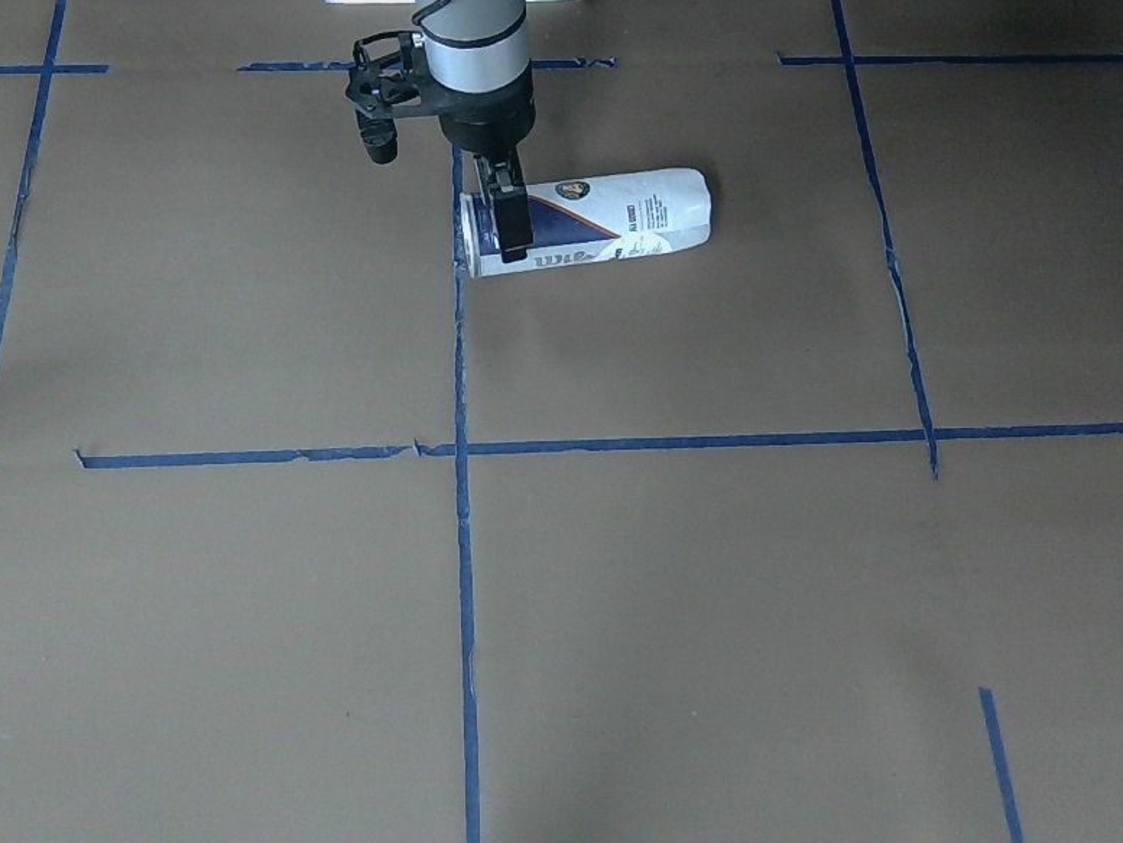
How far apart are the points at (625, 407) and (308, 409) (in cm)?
26.9
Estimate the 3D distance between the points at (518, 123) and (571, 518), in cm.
31.7
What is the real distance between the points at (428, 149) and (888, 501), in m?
0.521
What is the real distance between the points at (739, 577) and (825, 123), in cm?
46.1
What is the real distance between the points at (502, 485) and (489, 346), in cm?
12.7
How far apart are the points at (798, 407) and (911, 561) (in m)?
0.153
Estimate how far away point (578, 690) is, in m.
0.759
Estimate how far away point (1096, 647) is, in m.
0.787
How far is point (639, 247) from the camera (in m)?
0.877
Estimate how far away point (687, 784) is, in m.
0.736
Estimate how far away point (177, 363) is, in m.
0.850
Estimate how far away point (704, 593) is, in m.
0.793
